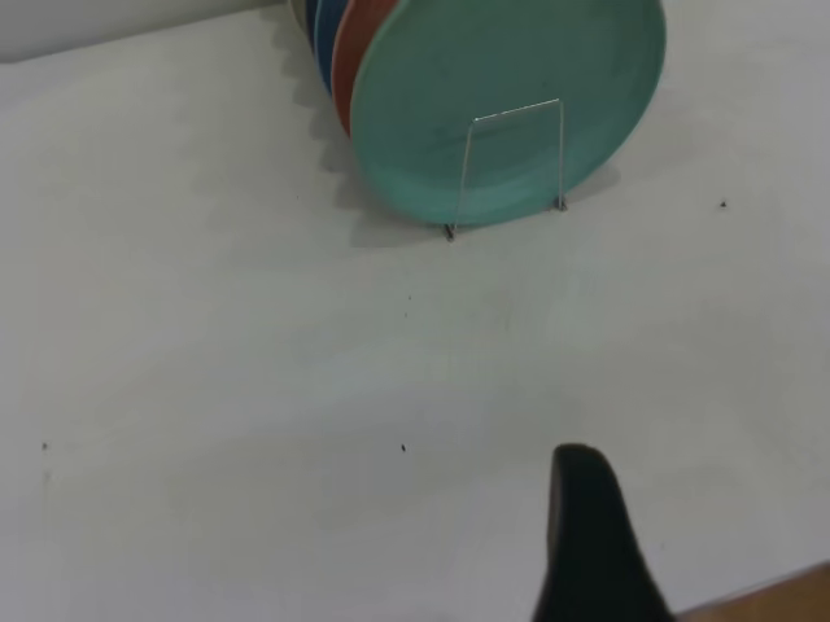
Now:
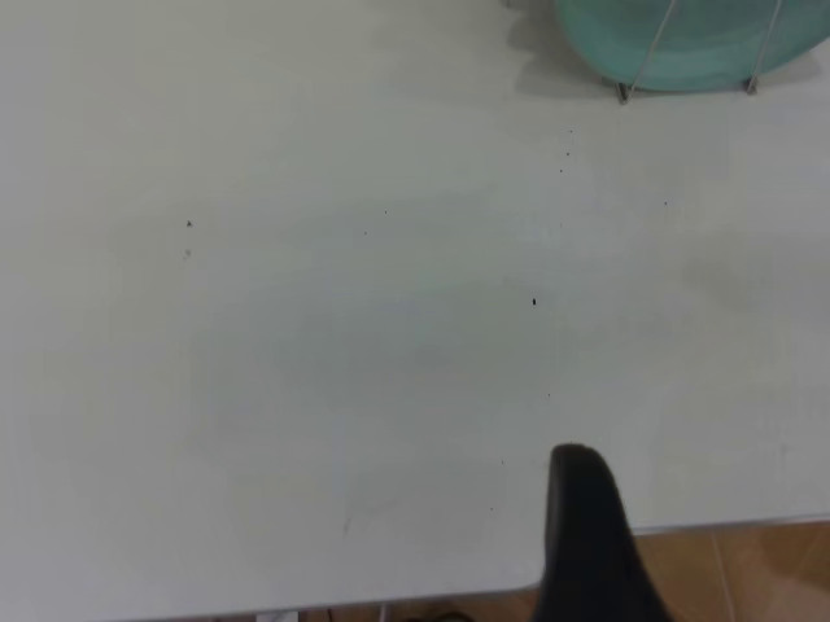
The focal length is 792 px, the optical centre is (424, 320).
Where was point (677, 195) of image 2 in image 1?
[517, 318]
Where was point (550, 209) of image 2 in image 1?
[402, 355]
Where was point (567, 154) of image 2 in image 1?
[408, 299]
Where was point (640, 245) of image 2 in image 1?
[492, 374]
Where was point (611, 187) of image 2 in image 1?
[455, 322]
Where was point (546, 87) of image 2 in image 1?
[377, 238]
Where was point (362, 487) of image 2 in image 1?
out of view
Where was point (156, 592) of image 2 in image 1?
out of view
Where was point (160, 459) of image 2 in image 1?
out of view
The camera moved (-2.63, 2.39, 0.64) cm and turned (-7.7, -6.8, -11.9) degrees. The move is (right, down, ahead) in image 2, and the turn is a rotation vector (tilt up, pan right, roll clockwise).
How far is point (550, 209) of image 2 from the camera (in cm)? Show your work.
In image 1: (402, 355)
Lens distortion: small
With the camera's turn undone = (402, 355) rotated by (7.7, 6.8, 11.9) degrees = (500, 253)
Disparity in x = 500 − 550 = -50 px
Pixels from centre = 500 − 424 = 76 px
Depth = (focal length × move right − pixels from centre × move ahead) / disparity = (792 × (-2.63) − 76 × 0.64) / (-50) = (-2082.96 − 48.64) / (-50) = -2131.6 / (-50) = 42.6 cm
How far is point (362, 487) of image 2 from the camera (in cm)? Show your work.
In image 1: out of view, so can't triangulate
Depth by eye ≈ 36.3 cm
